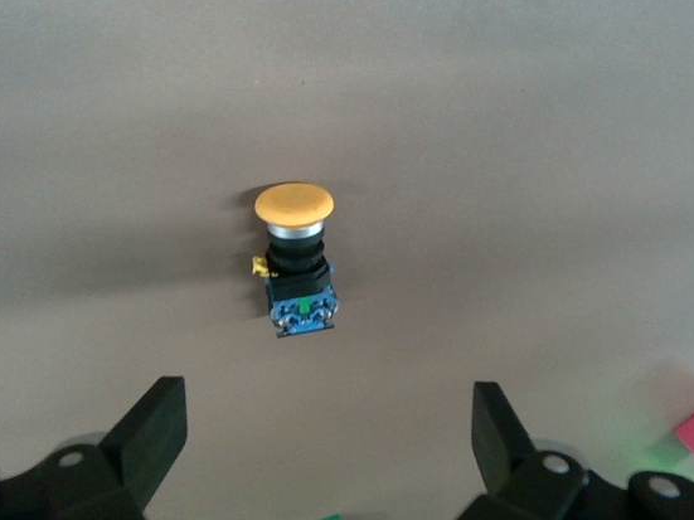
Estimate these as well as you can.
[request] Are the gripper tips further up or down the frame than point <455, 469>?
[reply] up
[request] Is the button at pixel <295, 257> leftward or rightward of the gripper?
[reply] left
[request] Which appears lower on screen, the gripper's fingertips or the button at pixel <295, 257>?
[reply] the gripper's fingertips
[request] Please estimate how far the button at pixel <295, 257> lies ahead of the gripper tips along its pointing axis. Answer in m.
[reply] 0.082
